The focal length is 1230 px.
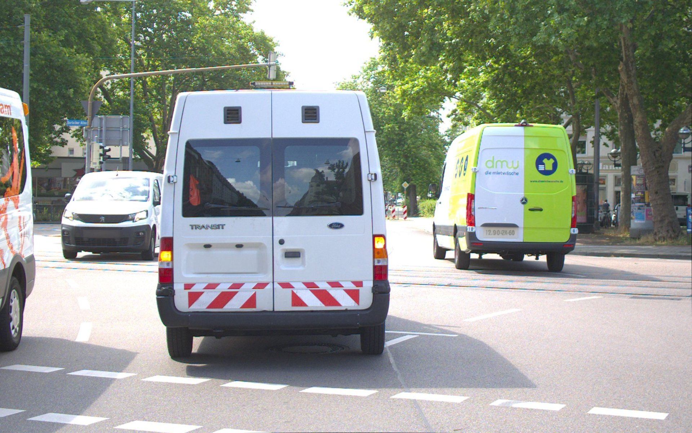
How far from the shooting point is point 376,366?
1044 cm

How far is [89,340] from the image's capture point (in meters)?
12.2

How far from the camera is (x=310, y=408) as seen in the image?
8553 mm

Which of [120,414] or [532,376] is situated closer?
[120,414]

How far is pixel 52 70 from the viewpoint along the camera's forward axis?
58.7 m

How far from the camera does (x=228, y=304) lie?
10035 mm

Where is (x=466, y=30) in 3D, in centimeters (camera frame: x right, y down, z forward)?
(441, -646, 4430)

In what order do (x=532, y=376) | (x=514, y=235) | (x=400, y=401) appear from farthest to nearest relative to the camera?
(x=514, y=235)
(x=532, y=376)
(x=400, y=401)

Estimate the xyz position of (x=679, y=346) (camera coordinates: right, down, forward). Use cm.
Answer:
(323, 128, 1189)

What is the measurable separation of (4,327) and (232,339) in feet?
7.35

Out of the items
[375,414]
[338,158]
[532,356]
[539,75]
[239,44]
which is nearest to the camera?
[375,414]

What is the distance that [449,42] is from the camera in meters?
39.7

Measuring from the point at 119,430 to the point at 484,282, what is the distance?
39.1ft

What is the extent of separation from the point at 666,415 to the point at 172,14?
2849 inches

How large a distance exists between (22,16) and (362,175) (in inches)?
2005

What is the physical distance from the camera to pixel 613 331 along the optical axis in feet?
42.8

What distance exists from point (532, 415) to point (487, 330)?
15.4ft

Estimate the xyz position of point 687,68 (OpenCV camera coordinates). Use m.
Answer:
(15.75, -6.53, 56.63)

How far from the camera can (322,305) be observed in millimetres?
10055

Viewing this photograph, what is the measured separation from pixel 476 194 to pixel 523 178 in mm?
876

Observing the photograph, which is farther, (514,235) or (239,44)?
(239,44)

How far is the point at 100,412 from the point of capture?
842 centimetres

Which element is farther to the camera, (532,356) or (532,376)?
(532,356)
